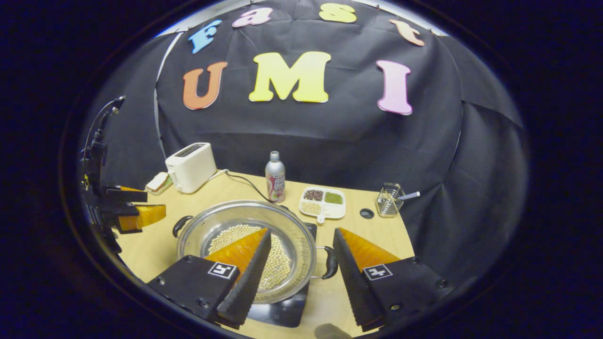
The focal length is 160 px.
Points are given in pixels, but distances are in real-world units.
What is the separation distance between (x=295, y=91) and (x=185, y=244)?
70.9 centimetres

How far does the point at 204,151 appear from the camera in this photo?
566 mm

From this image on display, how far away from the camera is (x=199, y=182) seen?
1.831 feet

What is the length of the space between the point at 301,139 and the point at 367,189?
446mm

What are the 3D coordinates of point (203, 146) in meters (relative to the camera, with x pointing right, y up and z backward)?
(-0.449, 0.132, -0.576)

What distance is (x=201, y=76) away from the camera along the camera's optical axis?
53.8 centimetres

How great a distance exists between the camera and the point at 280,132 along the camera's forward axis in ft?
2.235

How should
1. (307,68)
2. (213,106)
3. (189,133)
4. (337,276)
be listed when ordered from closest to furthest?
1. (337,276)
2. (307,68)
3. (213,106)
4. (189,133)

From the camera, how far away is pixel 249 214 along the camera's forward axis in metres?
0.305

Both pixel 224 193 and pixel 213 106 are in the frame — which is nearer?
pixel 224 193

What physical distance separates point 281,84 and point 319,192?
1.827ft

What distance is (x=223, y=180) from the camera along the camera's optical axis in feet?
2.139

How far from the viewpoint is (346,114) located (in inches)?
23.69

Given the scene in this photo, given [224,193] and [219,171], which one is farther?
[219,171]

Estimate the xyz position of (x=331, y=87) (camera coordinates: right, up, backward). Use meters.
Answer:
(0.125, 0.414, -0.557)

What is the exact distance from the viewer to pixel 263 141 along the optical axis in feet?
2.336

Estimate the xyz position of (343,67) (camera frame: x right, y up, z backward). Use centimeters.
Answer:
(17.8, 52.8, -50.1)

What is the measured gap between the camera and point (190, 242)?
0.667 feet

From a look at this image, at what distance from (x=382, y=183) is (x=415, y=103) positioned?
0.505 metres

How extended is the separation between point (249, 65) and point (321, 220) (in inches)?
32.27

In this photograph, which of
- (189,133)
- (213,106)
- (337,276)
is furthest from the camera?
(189,133)

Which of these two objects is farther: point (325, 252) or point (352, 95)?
point (352, 95)

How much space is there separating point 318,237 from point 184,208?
0.510 metres
